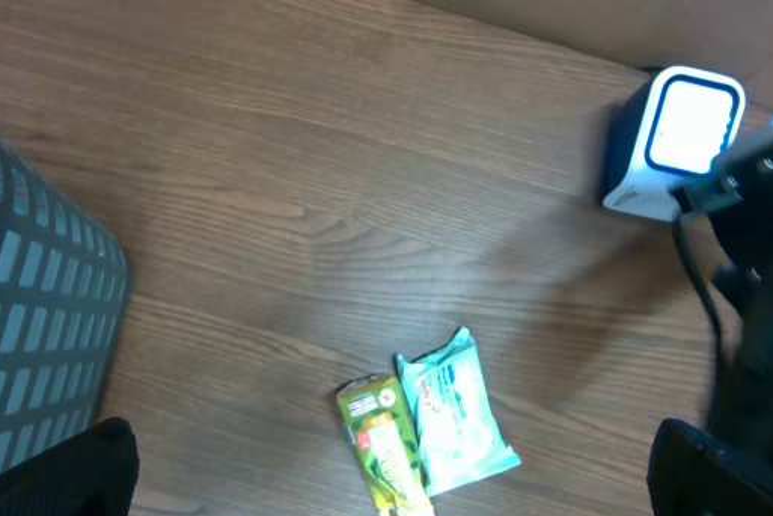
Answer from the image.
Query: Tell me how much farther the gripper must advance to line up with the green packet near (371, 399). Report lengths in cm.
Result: Looking down the gripper's axis, the fingertips are behind the green packet near (371, 399) by 25.5 cm.
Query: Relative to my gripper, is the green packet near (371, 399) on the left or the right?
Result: With respect to the fingers, the green packet near (371, 399) is located on the left.
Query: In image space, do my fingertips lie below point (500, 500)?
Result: No.
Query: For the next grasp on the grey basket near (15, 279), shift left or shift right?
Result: To reach the grey basket near (15, 279), the hand has to go left.
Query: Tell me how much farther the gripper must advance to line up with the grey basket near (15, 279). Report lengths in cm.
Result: In the gripper's forward direction, the gap from the tips to the grey basket near (15, 279) measures 15.5 cm.
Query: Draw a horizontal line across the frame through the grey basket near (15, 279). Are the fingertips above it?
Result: No.
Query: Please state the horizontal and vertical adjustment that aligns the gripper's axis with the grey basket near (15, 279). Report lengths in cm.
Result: To center the grey basket near (15, 279) on the tool axis, the gripper moves 19.3 cm left and 4.2 cm down.
